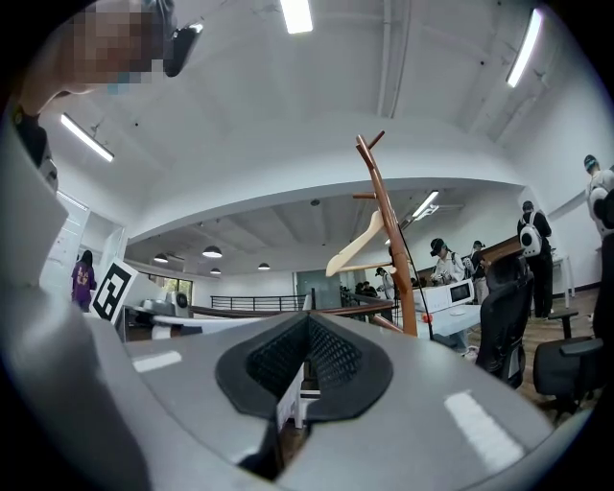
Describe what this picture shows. A fisheye view over a black gripper shows a large white-walled room with a coat stand, a microwave on a table, black office chairs and several people.
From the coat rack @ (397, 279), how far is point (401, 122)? 2.58 meters
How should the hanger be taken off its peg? Grip it gently and lift it clear.
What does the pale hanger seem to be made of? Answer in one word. Wood
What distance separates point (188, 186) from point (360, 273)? 6.70 meters
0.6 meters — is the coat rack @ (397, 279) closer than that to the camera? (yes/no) Yes
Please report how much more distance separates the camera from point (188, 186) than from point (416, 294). 0.47 meters
